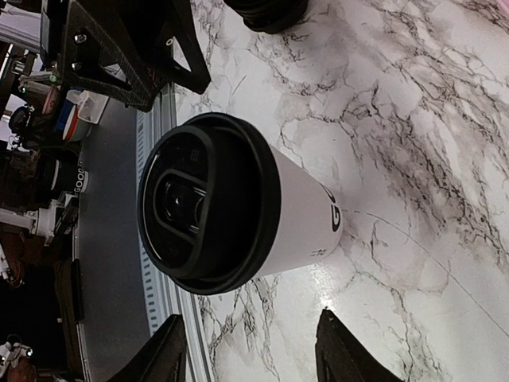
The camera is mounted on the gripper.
You're looking through the wrist camera. How would you move to aim straight at the cup at pixel (232,214)?
Answer:
You'd go 0.007 m to the left and 0.035 m up.
From the fingertips, how far forward (along the gripper axis) is the cup at pixel (232,214)?
Answer:
Estimated 0.025 m.
